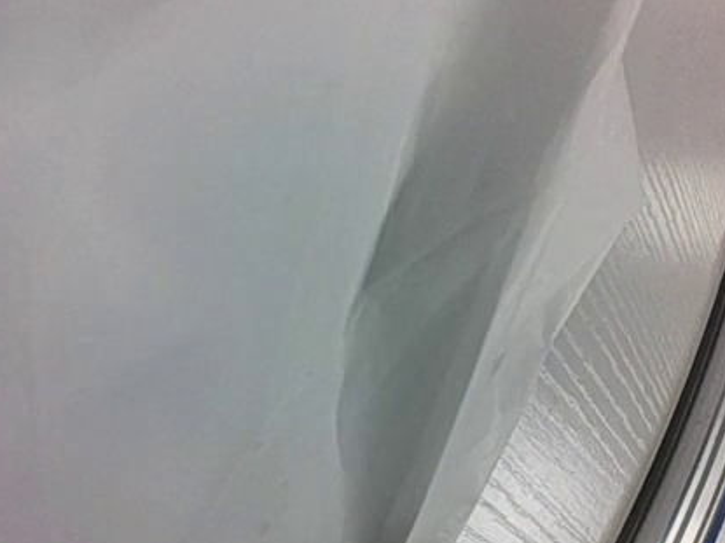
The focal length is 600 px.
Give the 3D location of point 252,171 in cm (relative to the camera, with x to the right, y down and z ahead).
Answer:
(-1.4, -1.3, 7.6)

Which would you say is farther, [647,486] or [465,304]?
[647,486]

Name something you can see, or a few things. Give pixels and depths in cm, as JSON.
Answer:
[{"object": "paper", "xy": [193, 234], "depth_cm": 7.1}]

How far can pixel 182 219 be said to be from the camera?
0.070 meters

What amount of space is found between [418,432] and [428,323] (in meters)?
0.019

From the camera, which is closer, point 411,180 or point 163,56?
point 163,56

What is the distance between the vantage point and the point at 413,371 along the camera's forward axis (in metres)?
0.099

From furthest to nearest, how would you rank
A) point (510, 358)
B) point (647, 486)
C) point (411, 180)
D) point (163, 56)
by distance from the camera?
point (647, 486) → point (510, 358) → point (411, 180) → point (163, 56)

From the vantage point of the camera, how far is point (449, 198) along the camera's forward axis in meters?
0.100

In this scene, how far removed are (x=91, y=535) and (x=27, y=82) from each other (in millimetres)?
54

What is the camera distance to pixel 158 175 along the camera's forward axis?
0.067 meters

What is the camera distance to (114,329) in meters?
0.066

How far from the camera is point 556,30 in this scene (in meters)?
0.115

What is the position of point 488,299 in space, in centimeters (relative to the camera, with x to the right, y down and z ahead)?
(2.3, 0.5, 10.8)

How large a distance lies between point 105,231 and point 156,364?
0.68 inches

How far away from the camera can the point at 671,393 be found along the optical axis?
0.179 m

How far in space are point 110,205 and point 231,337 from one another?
0.077 ft

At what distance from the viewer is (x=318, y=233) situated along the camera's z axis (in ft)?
0.274
